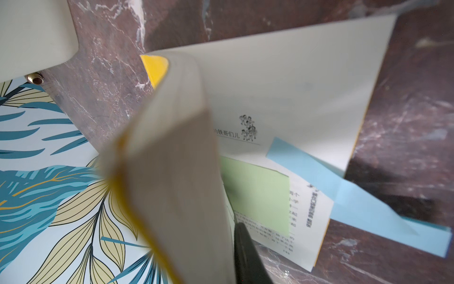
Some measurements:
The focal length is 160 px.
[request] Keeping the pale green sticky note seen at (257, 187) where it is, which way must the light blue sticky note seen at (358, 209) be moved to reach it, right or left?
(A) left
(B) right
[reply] (A) left
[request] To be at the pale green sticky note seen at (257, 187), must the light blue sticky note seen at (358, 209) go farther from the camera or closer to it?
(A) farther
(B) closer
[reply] (A) farther
